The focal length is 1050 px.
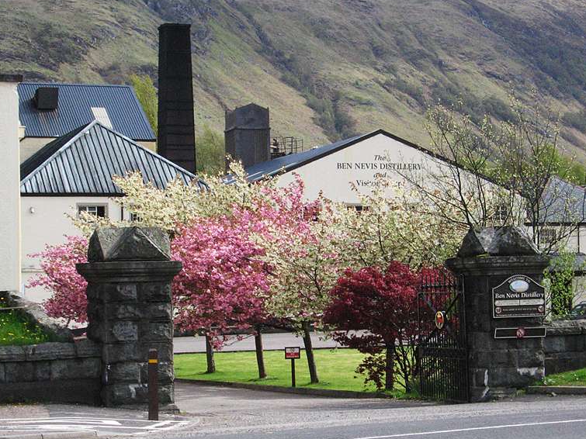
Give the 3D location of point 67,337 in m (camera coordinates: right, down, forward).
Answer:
(-3.63, 1.90, 17.04)

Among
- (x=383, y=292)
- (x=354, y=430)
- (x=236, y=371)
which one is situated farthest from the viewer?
(x=236, y=371)

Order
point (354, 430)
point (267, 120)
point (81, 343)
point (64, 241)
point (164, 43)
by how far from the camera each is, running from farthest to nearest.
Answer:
point (267, 120) > point (164, 43) > point (64, 241) > point (81, 343) > point (354, 430)

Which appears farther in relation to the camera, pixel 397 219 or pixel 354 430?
pixel 397 219

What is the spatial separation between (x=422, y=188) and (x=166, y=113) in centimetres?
3114

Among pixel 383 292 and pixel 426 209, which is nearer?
pixel 383 292

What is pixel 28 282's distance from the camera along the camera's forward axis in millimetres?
46491

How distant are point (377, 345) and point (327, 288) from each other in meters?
3.99

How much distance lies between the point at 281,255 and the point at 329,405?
8.73 meters

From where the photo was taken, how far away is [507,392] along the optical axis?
57.4 feet

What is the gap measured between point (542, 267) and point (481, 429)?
6409 mm

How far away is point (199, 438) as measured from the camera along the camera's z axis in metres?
12.4

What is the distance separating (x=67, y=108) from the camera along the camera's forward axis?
7051cm

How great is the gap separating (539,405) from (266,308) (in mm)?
12940

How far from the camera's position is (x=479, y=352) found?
17702 mm

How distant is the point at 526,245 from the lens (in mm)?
17755

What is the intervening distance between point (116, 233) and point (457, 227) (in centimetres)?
1465

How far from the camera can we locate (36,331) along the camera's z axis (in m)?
17.9

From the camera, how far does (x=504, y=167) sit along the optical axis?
1549 inches

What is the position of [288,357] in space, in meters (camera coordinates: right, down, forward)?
(-0.12, 3.49, 26.60)

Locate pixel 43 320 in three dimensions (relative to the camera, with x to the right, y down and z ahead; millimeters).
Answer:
(-4296, 1743, 18176)

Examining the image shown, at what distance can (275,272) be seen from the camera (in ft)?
94.1
